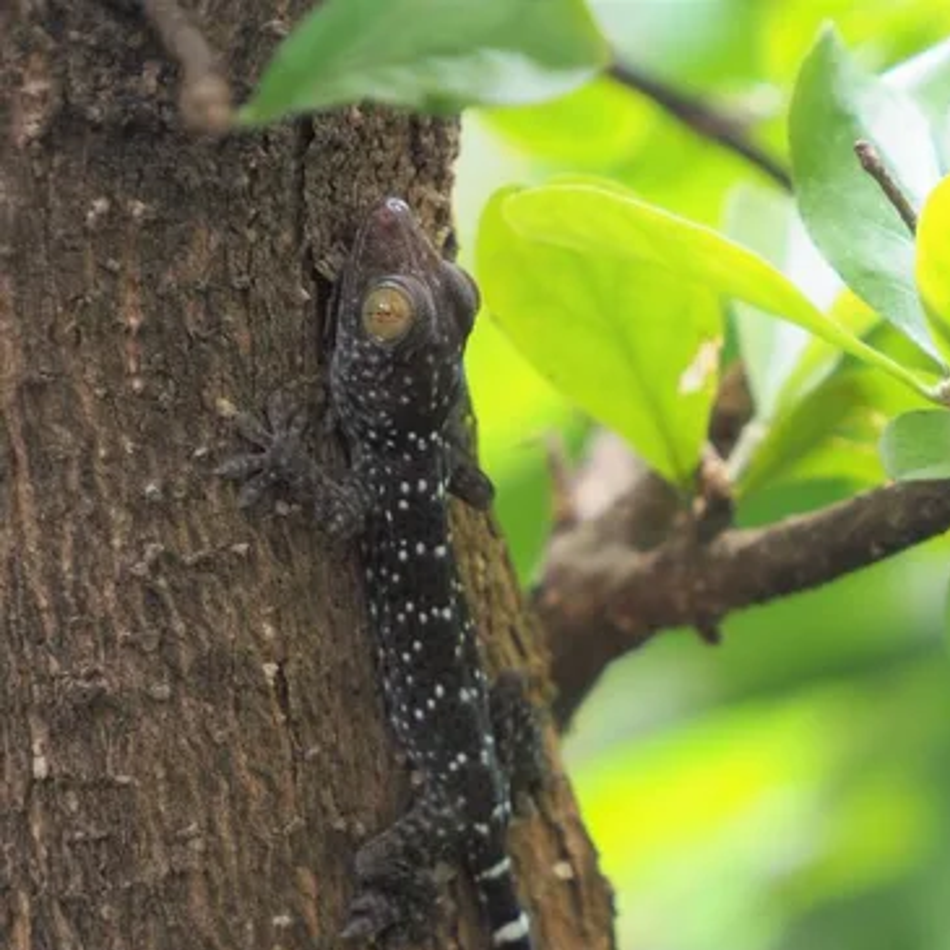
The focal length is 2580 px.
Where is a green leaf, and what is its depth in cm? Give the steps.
Pixel: (680, 256)
Edges: (514, 193), (930, 391)
Apparent size = √((930 − 514)² + (391 − 193)²) = 461 px
Real size ≈ 4.3 cm
Distance from the camera = focal length × real size / apparent size = 2580 × 4.3 / 461 = 24.1 cm
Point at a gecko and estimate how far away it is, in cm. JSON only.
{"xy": [425, 618], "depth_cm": 28.1}
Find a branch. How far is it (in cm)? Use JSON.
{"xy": [732, 571], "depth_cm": 30.4}
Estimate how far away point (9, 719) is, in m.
0.26
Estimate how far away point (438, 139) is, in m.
0.27
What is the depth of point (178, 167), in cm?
24.5
